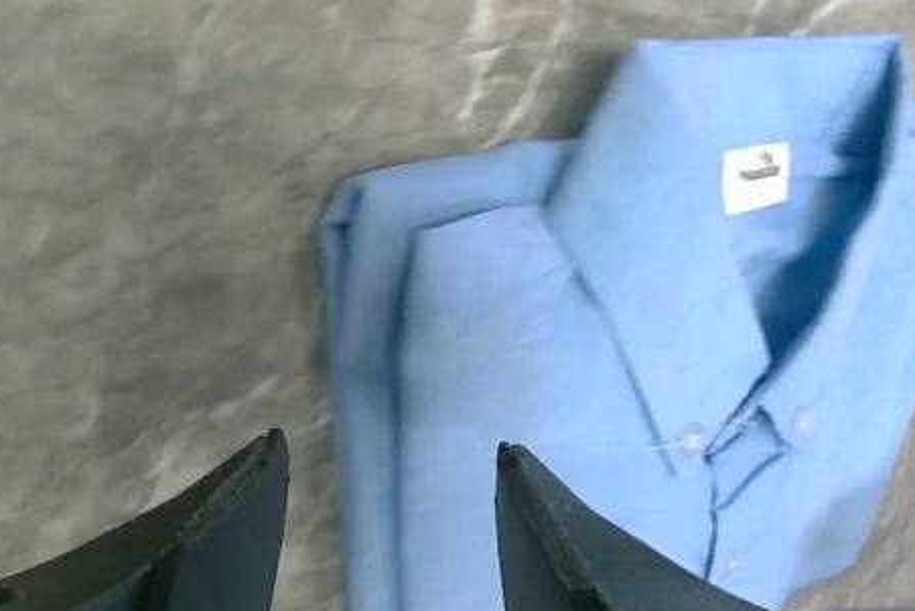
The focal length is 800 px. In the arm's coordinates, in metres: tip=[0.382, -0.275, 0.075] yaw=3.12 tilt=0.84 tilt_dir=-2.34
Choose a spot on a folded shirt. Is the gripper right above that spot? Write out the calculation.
Folded shirt: pixel (587, 439)
Spot straight below the gripper: (252, 375)
Error right in the picture ≈ 0.083 m
Error up in the picture ≈ -0.024 m
Picture right, in the arm's axes = (cos(yaw), sin(yaw)) = (cos(3.12), sin(3.12)) = (-1.000, 0.022)
Picture up, in the arm's axes = (-sin(yaw), cos(yaw)) = (-0.022, -1.000)
Move = error right · picture right + error up · picture up = 0.083 · (-1.000, 0.022) + (-0.024) · (-0.022, -1.000) = (-0.082, 0.026) m
Target = tip + move = (0.382, -0.275) + (-0.082, 0.026) = (0.300, -0.249) m
Length of the move = √((-0.082)² + 0.026²) = 0.086 m
Lined up (within 0.02 m)? 0.086 ≥ 0.02, so no
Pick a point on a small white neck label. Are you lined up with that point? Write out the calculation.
Small white neck label: pixel (755, 177)
Spot straight below the gripper: (252, 375)
Error right in the picture ≈ 0.155 m
Error up in the picture ≈ 0.044 m
Picture right, in the arm's axes = (cos(yaw), sin(yaw)) = (cos(3.12), sin(3.12)) = (-1.000, 0.022)
Picture up, in the arm's axes = (-sin(yaw), cos(yaw)) = (-0.022, -1.000)
Move = error right · picture right + error up · picture up = 0.155 · (-1.000, 0.022) + 0.044 · (-0.022, -1.000) = (-0.156, -0.041) m
Target = tip + move = (0.382, -0.275) + (-0.156, -0.041) = (0.226, -0.316) m
Length of the move = √((-0.156)² + (-0.041)²) = 0.161 m
Lined up (within 0.02 m)? 0.161 ≥ 0.02, so no
